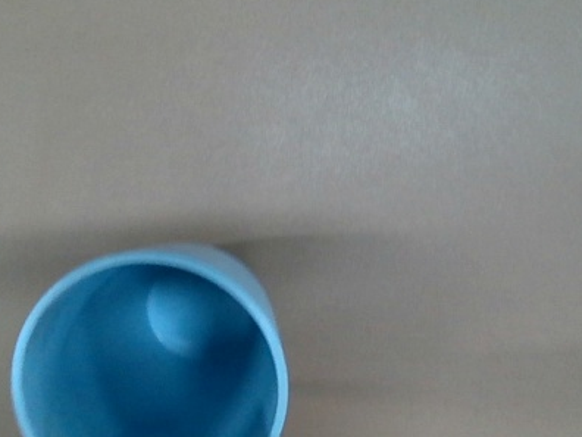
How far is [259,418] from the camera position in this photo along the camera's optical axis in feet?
0.649

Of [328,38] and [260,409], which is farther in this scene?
[328,38]

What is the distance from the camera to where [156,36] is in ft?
0.801

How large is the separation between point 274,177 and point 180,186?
0.134ft

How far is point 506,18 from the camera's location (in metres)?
0.243

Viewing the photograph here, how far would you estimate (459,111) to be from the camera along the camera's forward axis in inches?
9.68

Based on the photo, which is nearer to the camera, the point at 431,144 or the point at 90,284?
the point at 90,284

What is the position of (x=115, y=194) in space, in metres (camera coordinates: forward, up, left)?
(0.249, 0.010, 0.077)

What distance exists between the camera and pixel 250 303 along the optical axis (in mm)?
195

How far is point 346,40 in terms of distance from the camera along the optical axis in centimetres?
24.4

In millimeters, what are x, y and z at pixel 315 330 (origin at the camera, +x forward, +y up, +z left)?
(253, -51, -11)

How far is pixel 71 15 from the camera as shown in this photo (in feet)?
0.799

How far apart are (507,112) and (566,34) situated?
0.127 feet

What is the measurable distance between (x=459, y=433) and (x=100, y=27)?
239mm

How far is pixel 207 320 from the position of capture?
0.255m

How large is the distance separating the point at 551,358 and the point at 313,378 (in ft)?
0.357

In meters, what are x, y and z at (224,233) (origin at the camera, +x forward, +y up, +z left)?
(0.250, -0.007, 0.029)

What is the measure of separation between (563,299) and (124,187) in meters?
0.201

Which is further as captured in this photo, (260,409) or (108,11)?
(108,11)

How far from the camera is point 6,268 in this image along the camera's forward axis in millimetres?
252
